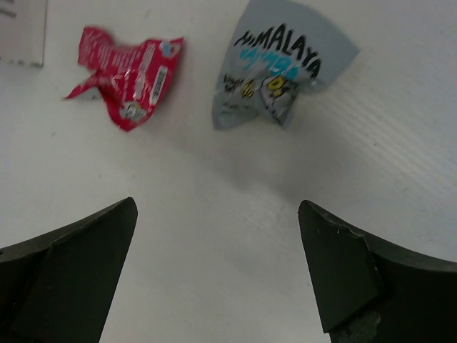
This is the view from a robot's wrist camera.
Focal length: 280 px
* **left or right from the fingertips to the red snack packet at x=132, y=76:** Left
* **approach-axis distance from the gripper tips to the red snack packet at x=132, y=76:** 12 centimetres
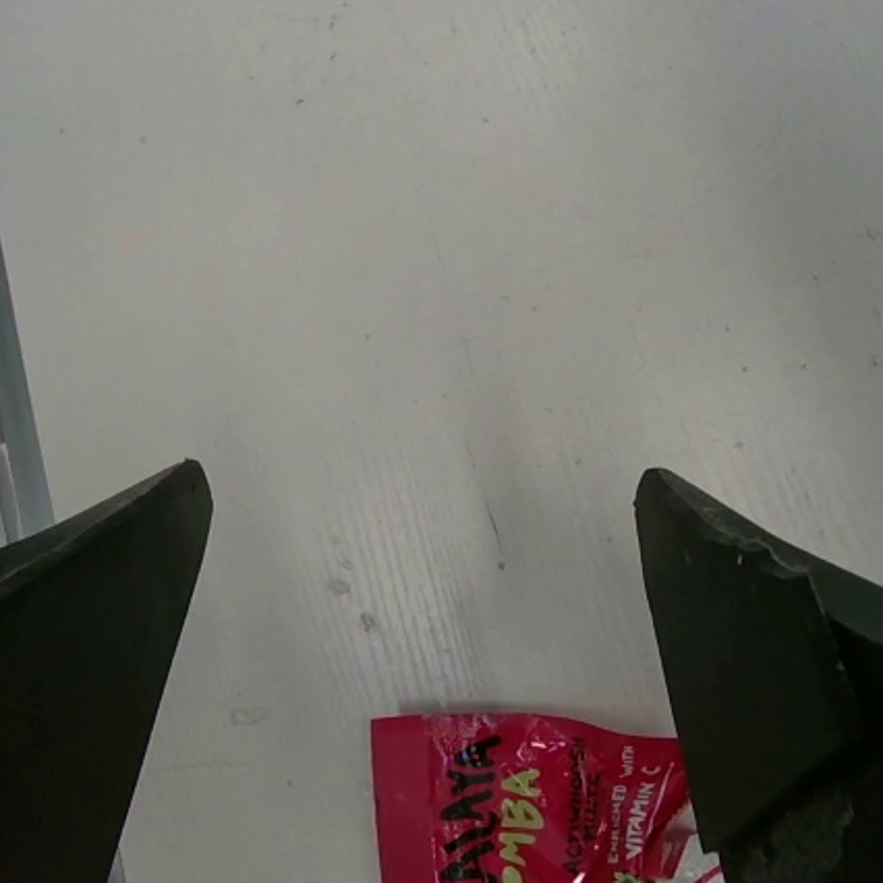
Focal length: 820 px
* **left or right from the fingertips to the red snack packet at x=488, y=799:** Right
